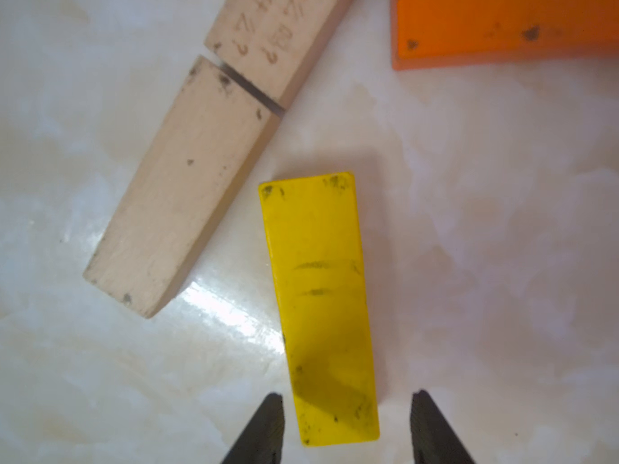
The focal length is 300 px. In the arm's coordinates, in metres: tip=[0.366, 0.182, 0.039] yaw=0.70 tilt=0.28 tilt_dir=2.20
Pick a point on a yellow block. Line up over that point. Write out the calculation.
Yellow block: pixel (317, 294)
Going straight down, the gripper lands at: (343, 400)
Gap right in the picture ≈ -0.008 m
Gap up in the picture ≈ 0.034 m
Picture right, in the arm's axes = (cos(yaw), sin(yaw)) = (cos(0.70), sin(0.70)) = (0.765, 0.644)
Picture up, in the arm's axes = (-sin(yaw), cos(yaw)) = (-0.644, 0.765)
Move = gap right × picture right + gap up × picture up = -0.008 × (0.765, 0.644) + 0.034 × (-0.644, 0.765) = (-0.028, 0.021) m
Target = tip + move = (0.366, 0.182) + (-0.028, 0.021) = (0.338, 0.203) m
Length of the move = √((-0.028)² + 0.021²) = 0.035 m
Lined up to begin with (within 0.02 m)? 0.035 ≥ 0.02, so no
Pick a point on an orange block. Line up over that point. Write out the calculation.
Orange block: pixel (558, 8)
Going straight down, the gripper lands at: (343, 400)
Gap right in the picture ≈ 0.058 m
Gap up in the picture ≈ 0.109 m
Picture right, in the arm's axes = (cos(yaw), sin(yaw)) = (cos(0.70), sin(0.70)) = (0.765, 0.644)
Picture up, in the arm's axes = (-sin(yaw), cos(yaw)) = (-0.644, 0.765)
Move = gap right × picture right + gap up × picture up = 0.058 × (0.765, 0.644) + 0.109 × (-0.644, 0.765) = (-0.026, 0.121) m
Target = tip + move = (0.366, 0.182) + (-0.026, 0.121) = (0.340, 0.303) m
Length of the move = √((-0.026)² + 0.121²) = 0.124 m
Lined up to begin with (within 0.02 m)? 0.124 ≥ 0.02, so no
